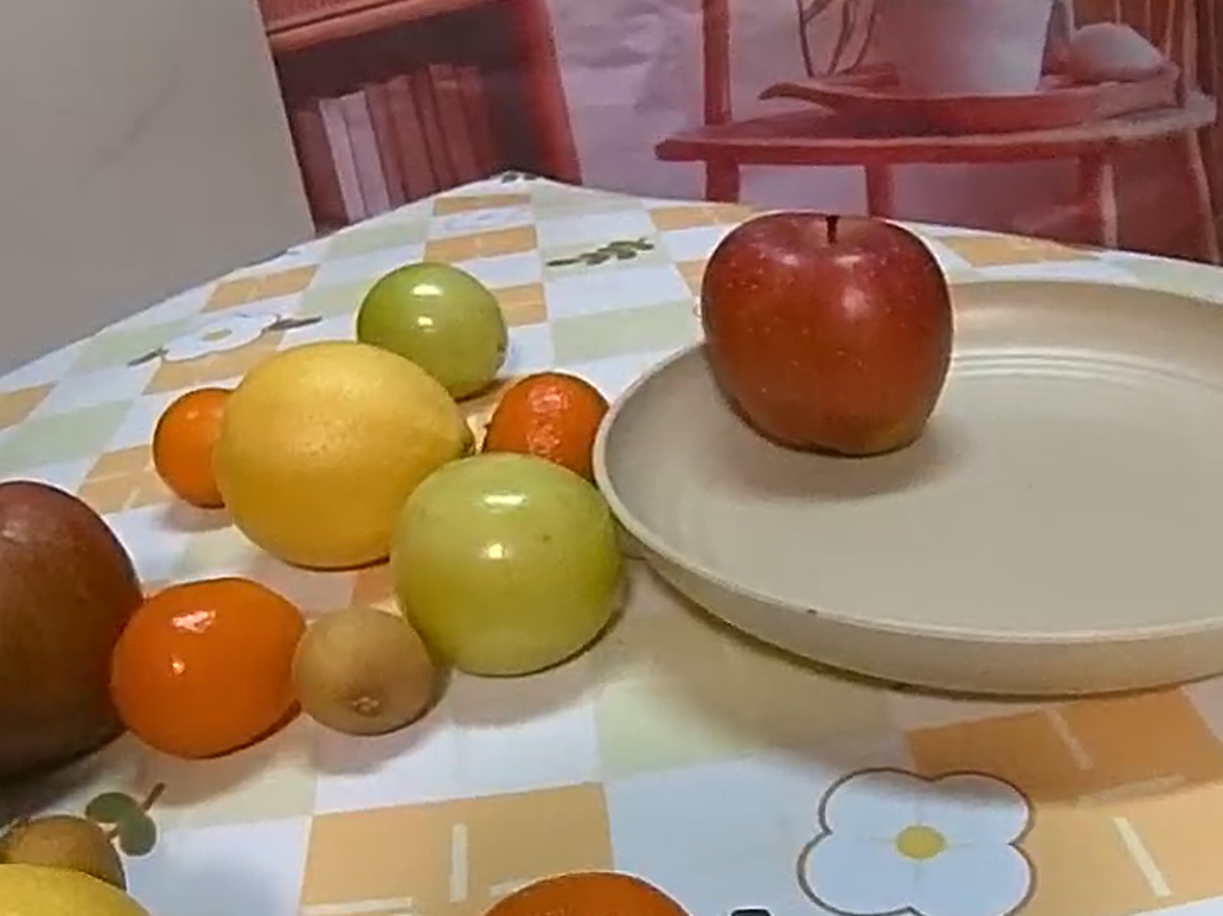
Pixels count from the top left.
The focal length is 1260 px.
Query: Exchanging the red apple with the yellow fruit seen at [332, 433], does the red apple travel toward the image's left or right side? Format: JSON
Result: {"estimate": "left"}
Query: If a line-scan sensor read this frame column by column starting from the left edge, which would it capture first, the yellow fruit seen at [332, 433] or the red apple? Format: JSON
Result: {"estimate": "the yellow fruit"}
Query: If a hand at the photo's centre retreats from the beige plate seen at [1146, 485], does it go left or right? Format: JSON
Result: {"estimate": "left"}
